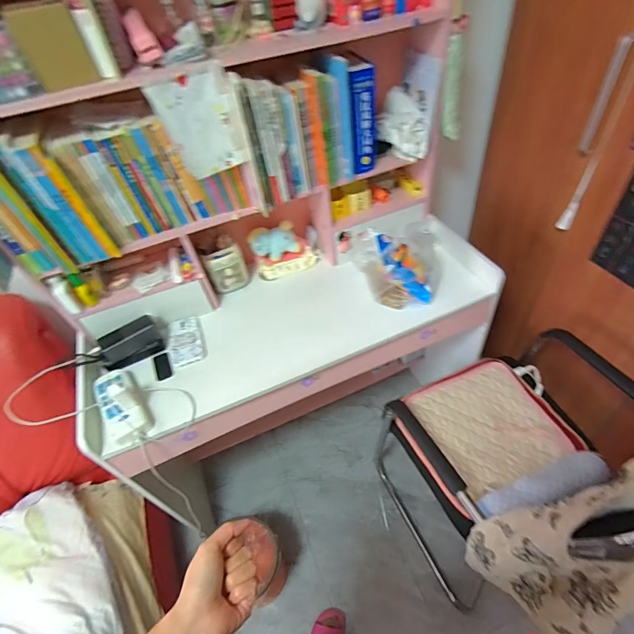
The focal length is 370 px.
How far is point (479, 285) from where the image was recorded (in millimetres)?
962

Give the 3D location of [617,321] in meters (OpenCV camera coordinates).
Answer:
(0.812, 0.014, 0.944)

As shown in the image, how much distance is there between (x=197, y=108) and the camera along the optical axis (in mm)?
750

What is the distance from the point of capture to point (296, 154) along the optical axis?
869mm

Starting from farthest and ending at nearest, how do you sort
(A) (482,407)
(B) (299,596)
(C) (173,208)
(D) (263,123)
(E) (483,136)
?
(E) (483,136) > (B) (299,596) > (A) (482,407) > (C) (173,208) > (D) (263,123)

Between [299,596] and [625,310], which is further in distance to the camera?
[299,596]

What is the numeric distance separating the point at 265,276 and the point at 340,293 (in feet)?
0.754

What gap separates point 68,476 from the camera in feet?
3.360

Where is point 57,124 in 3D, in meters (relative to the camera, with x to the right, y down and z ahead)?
(-0.456, -0.335, 0.736)

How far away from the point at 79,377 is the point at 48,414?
0.149m

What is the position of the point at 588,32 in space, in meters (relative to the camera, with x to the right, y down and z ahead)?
(0.609, -0.625, 0.848)

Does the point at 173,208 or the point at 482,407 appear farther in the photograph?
the point at 482,407

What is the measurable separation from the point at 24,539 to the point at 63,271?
0.636 meters

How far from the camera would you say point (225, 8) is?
2.478 ft

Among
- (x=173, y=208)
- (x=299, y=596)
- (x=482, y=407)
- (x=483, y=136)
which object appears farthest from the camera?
(x=483, y=136)

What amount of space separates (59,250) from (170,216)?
0.738 ft

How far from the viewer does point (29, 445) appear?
0.887m

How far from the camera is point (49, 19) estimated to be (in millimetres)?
640

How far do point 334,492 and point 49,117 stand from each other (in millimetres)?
1310

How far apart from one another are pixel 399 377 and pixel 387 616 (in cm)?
84.6

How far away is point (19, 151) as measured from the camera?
675 millimetres

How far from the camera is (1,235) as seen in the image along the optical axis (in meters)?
0.761

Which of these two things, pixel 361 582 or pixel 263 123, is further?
pixel 361 582
